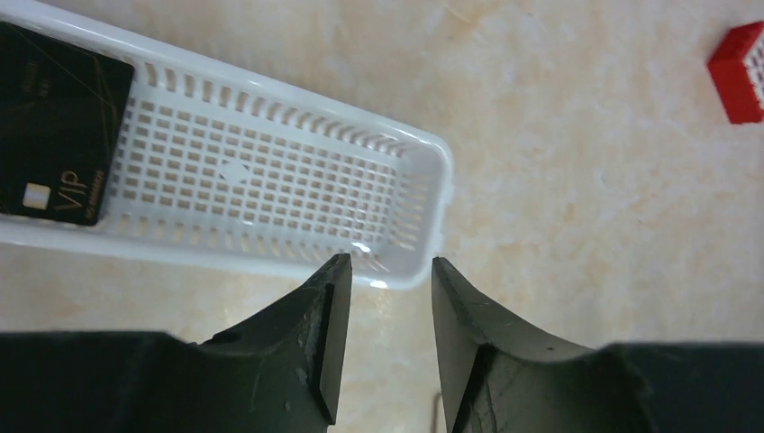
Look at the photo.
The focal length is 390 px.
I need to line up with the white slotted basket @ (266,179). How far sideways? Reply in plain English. Laterally, the white slotted basket @ (266,179) lies away from the gripper tips by 7.9cm left.
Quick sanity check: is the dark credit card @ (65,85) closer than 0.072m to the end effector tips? No.
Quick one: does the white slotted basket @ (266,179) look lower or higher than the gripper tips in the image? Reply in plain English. The white slotted basket @ (266,179) is higher in the image.
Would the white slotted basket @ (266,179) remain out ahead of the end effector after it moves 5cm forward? Yes.
